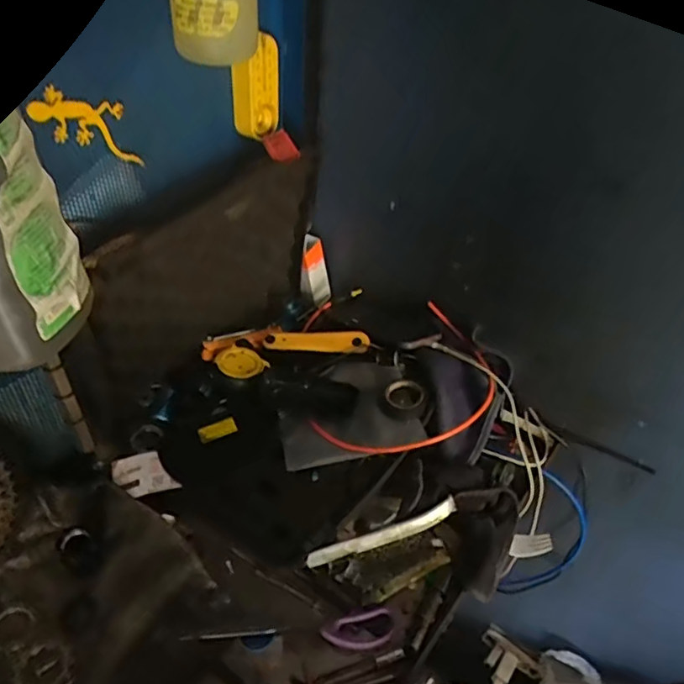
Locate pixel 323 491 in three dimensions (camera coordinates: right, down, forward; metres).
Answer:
(-0.019, 0.153, 0.595)

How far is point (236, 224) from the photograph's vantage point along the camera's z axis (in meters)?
0.667

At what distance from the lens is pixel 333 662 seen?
0.539 m

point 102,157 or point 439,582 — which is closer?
point 102,157

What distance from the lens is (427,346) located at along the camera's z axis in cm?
71.4

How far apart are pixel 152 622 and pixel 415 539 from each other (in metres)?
0.268

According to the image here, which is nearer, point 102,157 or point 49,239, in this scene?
point 49,239

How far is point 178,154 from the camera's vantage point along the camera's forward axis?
23.23 inches

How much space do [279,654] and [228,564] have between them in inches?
4.13

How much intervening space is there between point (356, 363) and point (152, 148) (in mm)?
329

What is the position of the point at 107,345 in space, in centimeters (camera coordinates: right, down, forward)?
(-22.5, 0.4, 55.9)

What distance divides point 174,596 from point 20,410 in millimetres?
239

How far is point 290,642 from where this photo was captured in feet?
1.784

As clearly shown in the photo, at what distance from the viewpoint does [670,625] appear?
82.6 centimetres

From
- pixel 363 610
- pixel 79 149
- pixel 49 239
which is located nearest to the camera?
pixel 49 239

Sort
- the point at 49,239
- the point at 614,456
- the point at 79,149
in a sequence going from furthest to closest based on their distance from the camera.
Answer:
the point at 614,456, the point at 79,149, the point at 49,239

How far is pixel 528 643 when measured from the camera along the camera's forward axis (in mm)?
1038

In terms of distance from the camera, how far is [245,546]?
22.71 inches

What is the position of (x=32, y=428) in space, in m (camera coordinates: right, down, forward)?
(-0.317, 0.089, 0.595)

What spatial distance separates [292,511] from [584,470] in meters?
0.400

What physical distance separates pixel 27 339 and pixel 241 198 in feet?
1.502

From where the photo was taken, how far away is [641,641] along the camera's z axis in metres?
0.879

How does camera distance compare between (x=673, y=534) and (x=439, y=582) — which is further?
(x=673, y=534)
